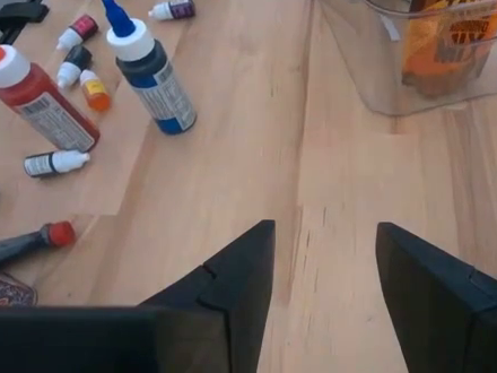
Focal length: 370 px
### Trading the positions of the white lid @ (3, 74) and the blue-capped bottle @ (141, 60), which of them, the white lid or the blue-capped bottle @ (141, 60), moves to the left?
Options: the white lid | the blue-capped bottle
the blue-capped bottle

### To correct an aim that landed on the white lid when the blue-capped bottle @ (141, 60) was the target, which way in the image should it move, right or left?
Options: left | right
right

